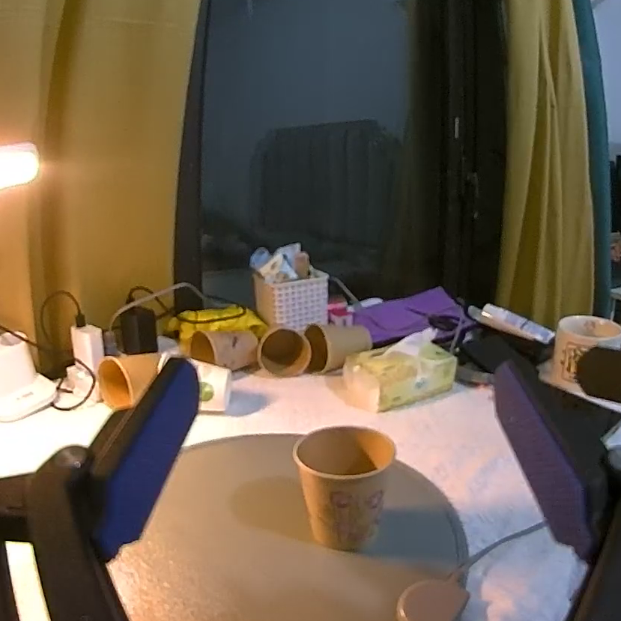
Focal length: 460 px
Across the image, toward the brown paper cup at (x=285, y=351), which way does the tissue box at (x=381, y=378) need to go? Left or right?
left
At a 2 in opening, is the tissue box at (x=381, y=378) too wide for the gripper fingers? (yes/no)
Yes.
